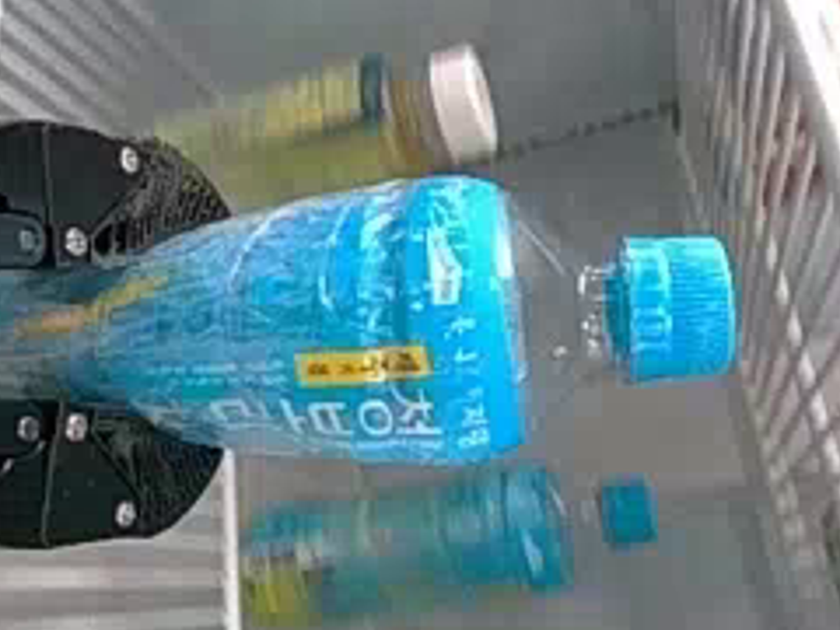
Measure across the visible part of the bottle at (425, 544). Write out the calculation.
True span ~ 20.0 cm
Edges: (242, 569), (651, 514)
Apparent span = sqrt((651 - 242)**2 + (569 - 514)**2) = 413 px
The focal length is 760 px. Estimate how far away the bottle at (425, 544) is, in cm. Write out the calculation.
Distance from the camera = focal length * true span / apparent span = 760 * 20.0 / 413 = 36.8 cm
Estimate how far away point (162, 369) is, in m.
0.135
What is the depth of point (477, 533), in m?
0.344
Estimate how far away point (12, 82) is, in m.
0.307
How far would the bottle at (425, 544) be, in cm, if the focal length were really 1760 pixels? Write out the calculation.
Distance from the camera = focal length * true span / apparent span = 1760 * 20.0 / 413 = 85.2 cm
